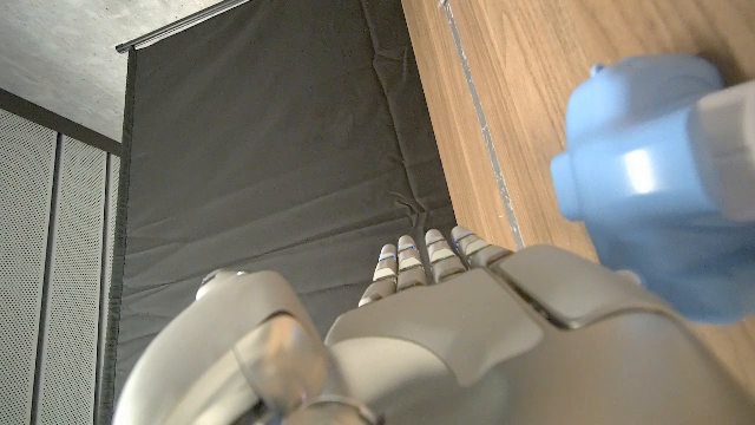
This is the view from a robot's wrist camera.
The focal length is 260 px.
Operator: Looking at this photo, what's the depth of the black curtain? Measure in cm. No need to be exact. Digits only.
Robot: 68
